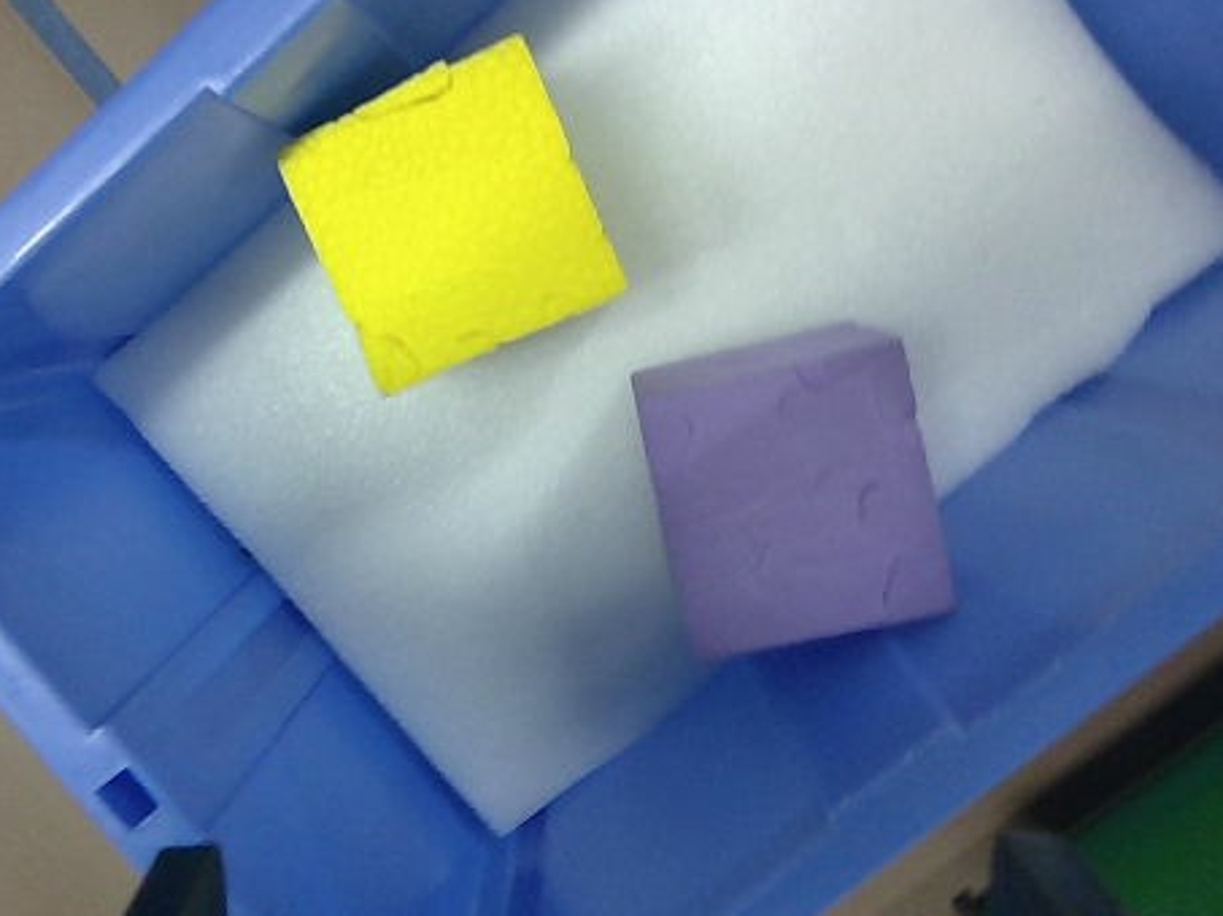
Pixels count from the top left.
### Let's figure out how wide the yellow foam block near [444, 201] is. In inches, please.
2.3 inches or so.

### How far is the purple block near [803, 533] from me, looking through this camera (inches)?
About 10.9 inches from the camera.

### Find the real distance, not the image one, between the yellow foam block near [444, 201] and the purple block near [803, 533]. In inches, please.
About 4.2 inches, straight-line.

